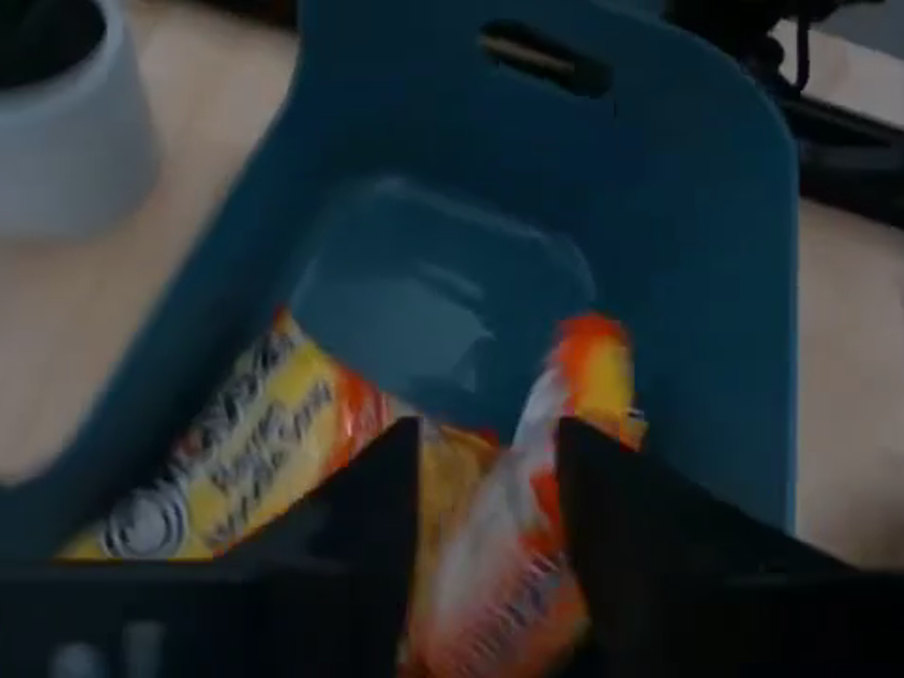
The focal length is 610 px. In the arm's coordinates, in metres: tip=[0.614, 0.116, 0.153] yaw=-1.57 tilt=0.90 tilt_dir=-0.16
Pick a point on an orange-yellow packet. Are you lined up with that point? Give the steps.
Orange-yellow packet: at (294, 415)
Going straight down, the gripper lands at: (393, 585)
Error right in the picture ≈ -0.042 m
Error up in the picture ≈ 0.042 m
Picture right, in the arm's axes = (cos(yaw), sin(yaw)) = (cos(-1.57), sin(-1.57)) = (0.001, -1.000)
Picture up, in the arm's axes = (-sin(yaw), cos(yaw)) = (1.000, 0.001)
Move = error right * picture right + error up * picture up = -0.042 * (0.001, -1.000) + 0.042 * (1.000, 0.001) = (0.042, 0.042) m
Goal = tip + move = (0.614, 0.116) + (0.042, 0.042) = (0.656, 0.158) m
Distance to move = sqrt(0.042^2 + 0.042^2) = 0.059 m
Lined up (within 0.02 m)? 0.059 >= 0.02, so no
